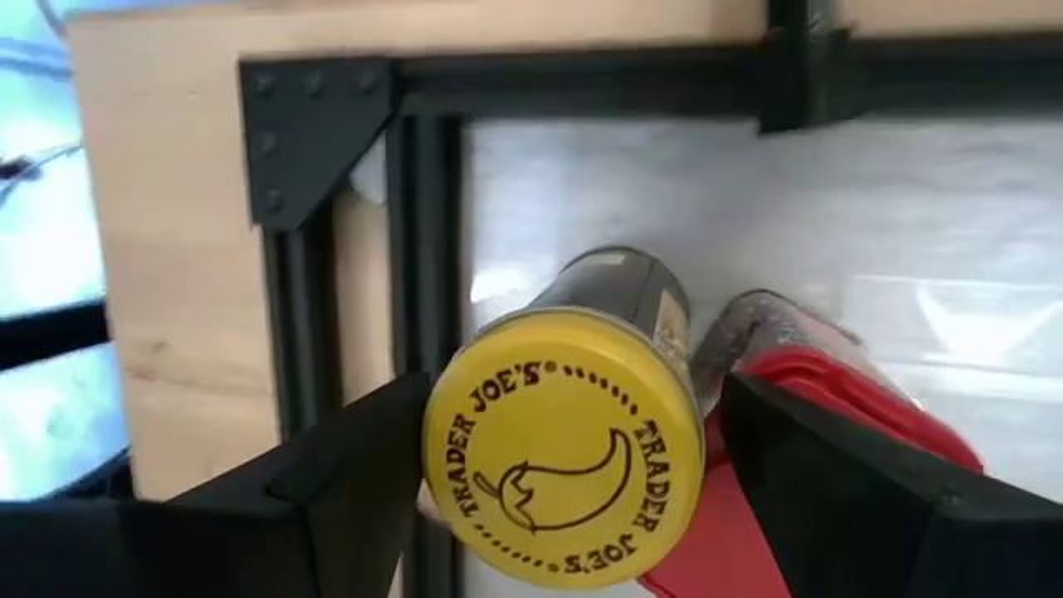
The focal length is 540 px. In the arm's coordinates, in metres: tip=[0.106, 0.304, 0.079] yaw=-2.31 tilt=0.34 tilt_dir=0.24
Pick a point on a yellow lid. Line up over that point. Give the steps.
Yellow lid: at (562, 424)
Going straight down, the gripper lands at: (584, 397)
Offset right in the image ≈ 0.002 m
Offset up in the image ≈ 0.004 m
Image right, in the arm's axes = (cos(yaw), sin(yaw)) = (cos(-2.31), sin(-2.31)) = (-0.674, -0.739)
Image up, in the arm's axes = (-sin(yaw), cos(yaw)) = (0.739, -0.674)
Move = offset right * image right + offset up * image up = 0.002 * (-0.674, -0.739) + 0.004 * (0.739, -0.674) = (0.002, -0.004) m
Goal = tip + move = (0.106, 0.304) + (0.002, -0.004) = (0.108, 0.300) m
Distance to move = sqrt(0.002^2 + (-0.004)^2) = 0.004 m
Lined up to begin with (within 0.02 m)? 0.004 < 0.02, so yes
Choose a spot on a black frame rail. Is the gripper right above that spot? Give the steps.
Black frame rail: at (814, 77)
Going straight down, the gripper lands at: (584, 397)
Offset right in the image ≈ 0.048 m
Offset up in the image ≈ 0.072 m
Image right, in the arm's axes = (cos(yaw), sin(yaw)) = (cos(-2.31), sin(-2.31)) = (-0.674, -0.739)
Image up, in the arm's axes = (-sin(yaw), cos(yaw)) = (0.739, -0.674)
Move = offset right * image right + offset up * image up = 0.048 * (-0.674, -0.739) + 0.072 * (0.739, -0.674) = (0.021, -0.084) m
Goal = tip + move = (0.106, 0.304) + (0.021, -0.084) = (0.127, 0.220) m
Distance to move = sqrt(0.021^2 + (-0.084)^2) = 0.087 m
Lined up (within 0.02 m)? 0.087 >= 0.02, so no
